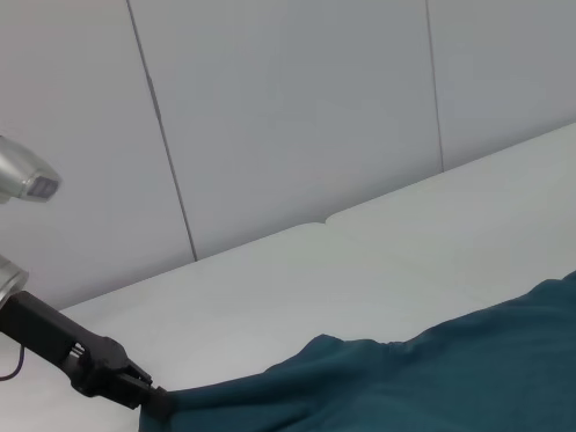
In this picture, how far from the camera is point (305,136)? Measure in metres. Reply in plain English. In camera coordinates, point (305,136) has a depth of 0.878m.
Pick the farther one: point (414,337) or point (563,232). Reply in plain English. Given point (414,337) and point (563,232), the farther one from the lens is point (563,232).
Where along the depth axis is point (88,216), counting from the camera? Measure in metres. Reply in plain English. The depth of point (88,216) is 0.785m.
does point (292,379) sit further than 0.9m away from the lens
Write 1 for yes and 0 for no. 0
What's the range from the camera to point (551,145)? Measure in metres. Reply in plain English. Point (551,145) lies at roughly 1.017m from the camera.
